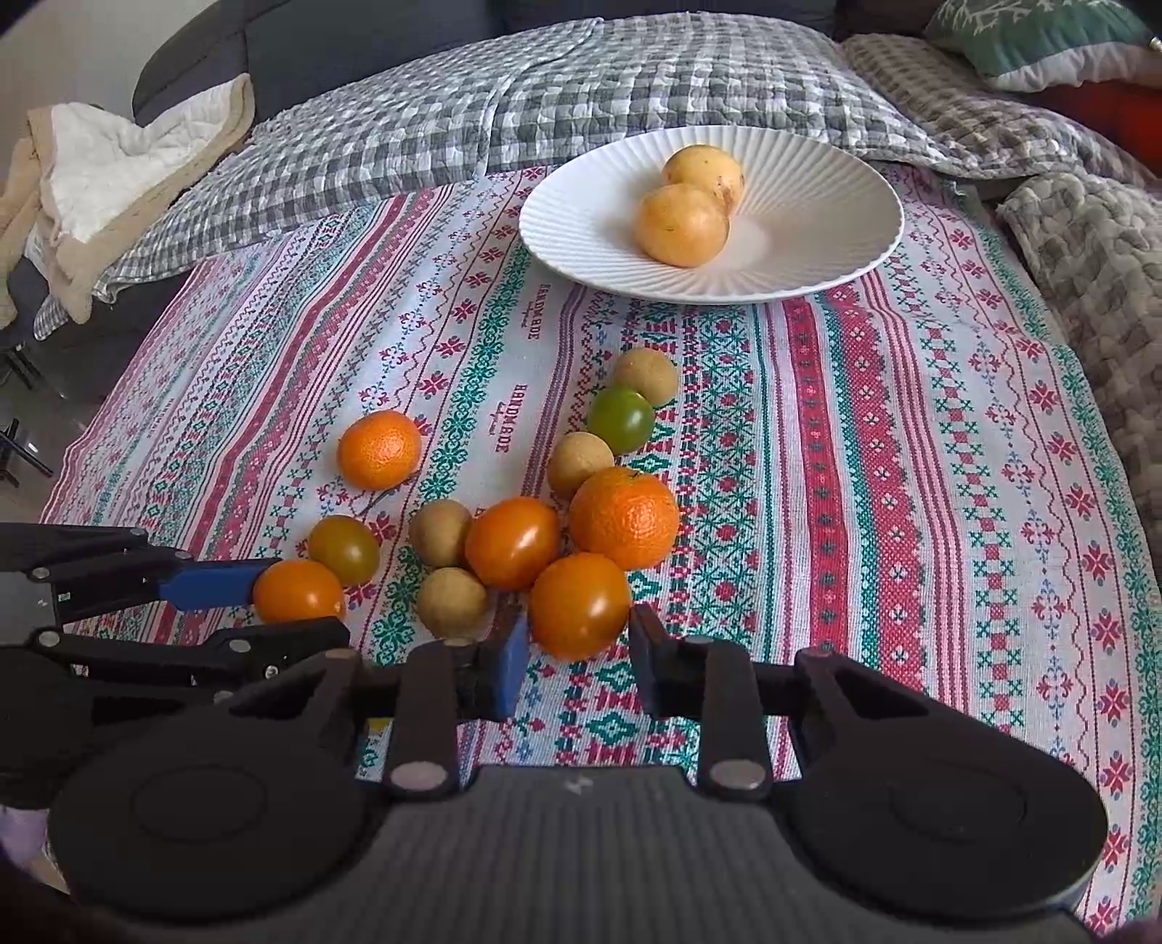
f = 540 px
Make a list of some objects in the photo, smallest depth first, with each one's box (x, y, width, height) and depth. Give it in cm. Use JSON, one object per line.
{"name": "yellow round fruit", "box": [415, 567, 74, 72], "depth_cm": 18.3}
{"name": "patterned tablecloth", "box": [46, 166, 1116, 763], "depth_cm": 18.7}
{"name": "yellow round fruit", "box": [408, 499, 64, 69], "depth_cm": 19.4}
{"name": "yellow round fruit", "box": [546, 431, 69, 68], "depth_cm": 20.0}
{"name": "green tomato", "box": [307, 515, 72, 72], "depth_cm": 20.2}
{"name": "green tomato", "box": [588, 386, 67, 69], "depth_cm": 21.0}
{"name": "yellow round fruit", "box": [610, 348, 69, 60], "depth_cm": 21.9}
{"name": "yellow round fruit", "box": [635, 183, 94, 85], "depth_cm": 24.6}
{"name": "white plate", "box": [519, 126, 384, 178], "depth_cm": 25.9}
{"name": "yellow round fruit", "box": [662, 145, 82, 70], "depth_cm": 26.4}
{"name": "gray checkered quilt", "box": [97, 14, 1048, 286], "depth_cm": 36.3}

